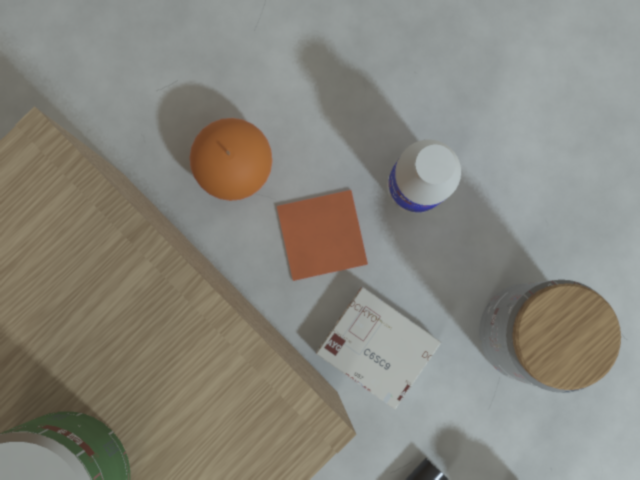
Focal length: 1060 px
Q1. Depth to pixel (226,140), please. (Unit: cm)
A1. 86.8 cm

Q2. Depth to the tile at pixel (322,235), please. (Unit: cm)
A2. 92.3 cm

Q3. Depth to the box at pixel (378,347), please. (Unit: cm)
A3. 89.6 cm

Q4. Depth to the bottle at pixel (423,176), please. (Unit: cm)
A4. 79.7 cm

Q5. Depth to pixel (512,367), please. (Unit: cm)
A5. 81.3 cm

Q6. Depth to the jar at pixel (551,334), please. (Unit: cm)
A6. 77.8 cm

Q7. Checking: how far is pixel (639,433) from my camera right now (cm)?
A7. 92.2 cm

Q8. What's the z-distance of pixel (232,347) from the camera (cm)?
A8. 61.2 cm

